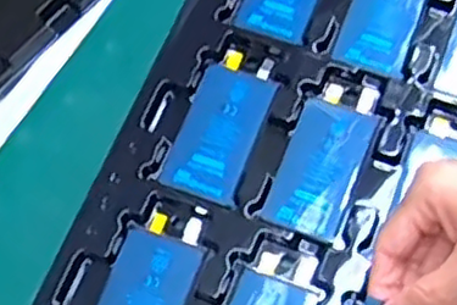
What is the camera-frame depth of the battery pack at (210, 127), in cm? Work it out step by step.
Opposite edges: (241, 71), (195, 196)
Real size parallel to the image plane ≈ 7.7 cm
Size in the image = √((241 - 195)² + (196 - 71)²) = 133 px
Focal length ≈ 780 px
Distance from the camera = focal length · real size / size in the image = 780 · 7.7 / 133 = 45.2 cm
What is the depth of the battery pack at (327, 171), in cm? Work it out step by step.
Opposite edges: (342, 106), (296, 232)
Real size parallel to the image plane ≈ 7.6 cm
Size in the image = √((342 - 296)² + (232 - 106)²) = 134 px
Distance from the camera = focal length · real size / size in the image = 780 · 7.6 / 134 = 44.2 cm
